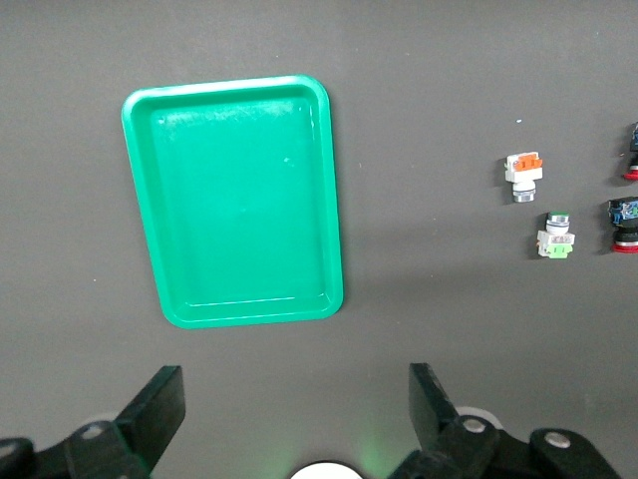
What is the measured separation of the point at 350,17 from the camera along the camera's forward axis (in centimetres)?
48.1

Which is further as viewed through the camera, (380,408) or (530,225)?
(380,408)

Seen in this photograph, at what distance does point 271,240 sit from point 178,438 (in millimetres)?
389

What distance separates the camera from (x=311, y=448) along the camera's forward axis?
0.66 m

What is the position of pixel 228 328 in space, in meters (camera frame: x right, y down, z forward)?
(-0.144, 0.131, 0.597)

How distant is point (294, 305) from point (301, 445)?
26.9 cm

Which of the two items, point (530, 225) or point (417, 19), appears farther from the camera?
point (530, 225)

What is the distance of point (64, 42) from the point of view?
48.5 centimetres

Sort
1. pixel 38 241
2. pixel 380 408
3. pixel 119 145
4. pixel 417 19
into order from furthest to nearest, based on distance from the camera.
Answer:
pixel 380 408
pixel 38 241
pixel 119 145
pixel 417 19

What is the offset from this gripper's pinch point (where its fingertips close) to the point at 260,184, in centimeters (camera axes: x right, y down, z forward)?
(-7.5, -14.5, 37.1)

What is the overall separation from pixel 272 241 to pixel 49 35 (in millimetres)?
383

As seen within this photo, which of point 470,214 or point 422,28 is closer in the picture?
point 422,28

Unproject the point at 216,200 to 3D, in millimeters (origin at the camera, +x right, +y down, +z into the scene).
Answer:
(-147, -61, 541)

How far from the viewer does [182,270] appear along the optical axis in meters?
0.57

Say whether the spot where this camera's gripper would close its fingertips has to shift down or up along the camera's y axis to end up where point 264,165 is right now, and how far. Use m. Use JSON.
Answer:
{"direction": "up", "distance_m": 0.170}

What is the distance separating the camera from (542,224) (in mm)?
558

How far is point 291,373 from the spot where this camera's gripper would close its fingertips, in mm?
481

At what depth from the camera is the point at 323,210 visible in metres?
0.52

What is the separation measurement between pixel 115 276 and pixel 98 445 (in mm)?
534

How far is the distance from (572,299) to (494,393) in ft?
0.64

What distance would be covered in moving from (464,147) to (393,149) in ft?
0.32

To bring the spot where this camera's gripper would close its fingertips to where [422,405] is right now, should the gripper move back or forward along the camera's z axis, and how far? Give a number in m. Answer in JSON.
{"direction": "back", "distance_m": 0.034}

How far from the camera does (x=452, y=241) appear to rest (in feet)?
1.85

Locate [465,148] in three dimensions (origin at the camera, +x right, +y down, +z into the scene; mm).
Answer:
(196, -131, 527)

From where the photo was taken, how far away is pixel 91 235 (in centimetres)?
55.4

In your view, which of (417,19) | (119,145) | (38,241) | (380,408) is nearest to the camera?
(417,19)

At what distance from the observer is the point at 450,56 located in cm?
49.5
